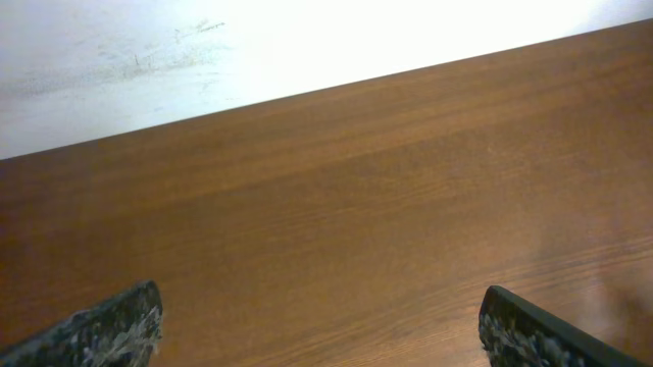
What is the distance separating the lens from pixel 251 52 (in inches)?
19.21

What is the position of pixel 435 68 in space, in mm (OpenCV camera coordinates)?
(204, -219, 626)

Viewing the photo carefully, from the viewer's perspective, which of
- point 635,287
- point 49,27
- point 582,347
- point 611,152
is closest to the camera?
point 582,347

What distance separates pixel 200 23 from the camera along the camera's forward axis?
424mm

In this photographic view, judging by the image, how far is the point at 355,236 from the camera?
1.624 feet

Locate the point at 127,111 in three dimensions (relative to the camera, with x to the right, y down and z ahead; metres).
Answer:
(-0.321, -0.116, 0.526)

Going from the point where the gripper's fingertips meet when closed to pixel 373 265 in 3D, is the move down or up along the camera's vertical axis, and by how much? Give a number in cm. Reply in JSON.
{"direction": "down", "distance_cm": 8.4}

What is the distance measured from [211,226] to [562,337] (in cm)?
48.8

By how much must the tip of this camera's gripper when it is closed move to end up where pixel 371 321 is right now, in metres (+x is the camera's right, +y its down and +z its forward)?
(0.061, 0.152, 0.352)

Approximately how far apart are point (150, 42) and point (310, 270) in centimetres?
37.4

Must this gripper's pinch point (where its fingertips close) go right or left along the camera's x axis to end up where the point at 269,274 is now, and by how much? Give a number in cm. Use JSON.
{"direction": "left", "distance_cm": 8.1}

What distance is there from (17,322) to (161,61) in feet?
1.329

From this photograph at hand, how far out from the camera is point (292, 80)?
0.562 meters

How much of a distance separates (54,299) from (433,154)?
60.2 cm

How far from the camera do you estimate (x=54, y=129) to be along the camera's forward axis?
518 mm

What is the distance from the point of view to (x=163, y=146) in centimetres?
55.6

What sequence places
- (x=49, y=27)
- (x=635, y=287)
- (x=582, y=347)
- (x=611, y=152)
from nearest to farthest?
1. (x=582, y=347)
2. (x=49, y=27)
3. (x=635, y=287)
4. (x=611, y=152)

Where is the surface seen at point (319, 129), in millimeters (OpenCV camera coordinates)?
(-13, -93, 569)

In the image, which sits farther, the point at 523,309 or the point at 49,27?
the point at 49,27

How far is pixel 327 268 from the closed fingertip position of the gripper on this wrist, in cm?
39.0

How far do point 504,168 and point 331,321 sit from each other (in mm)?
368

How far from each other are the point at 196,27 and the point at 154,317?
1.411ft

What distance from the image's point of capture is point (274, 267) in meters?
0.476

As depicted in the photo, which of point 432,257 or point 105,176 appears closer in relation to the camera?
point 432,257

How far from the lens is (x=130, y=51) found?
1.417ft

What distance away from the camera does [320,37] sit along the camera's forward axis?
1.630 ft

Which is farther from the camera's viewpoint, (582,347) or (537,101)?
(537,101)
